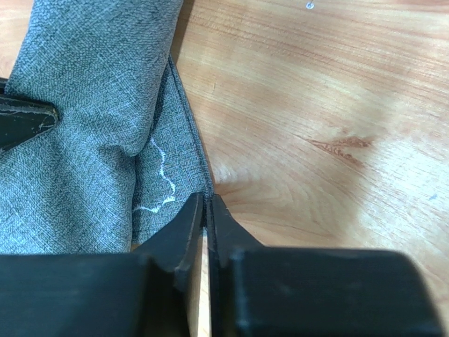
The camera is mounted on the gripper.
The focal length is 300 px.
Would you say the cloth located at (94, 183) is left or right of the gripper? Tell me briefly.
=> Left, I think.
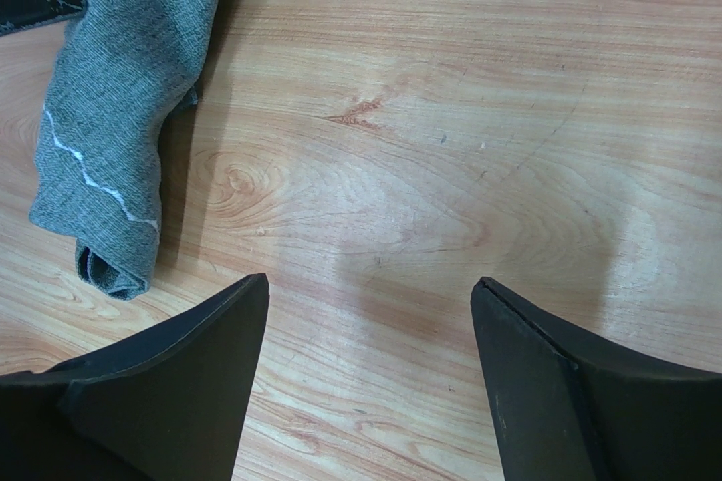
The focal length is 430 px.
Would you say the cloth located at (132, 54) is left or right of the gripper? Tell me briefly.
=> Left, I think.
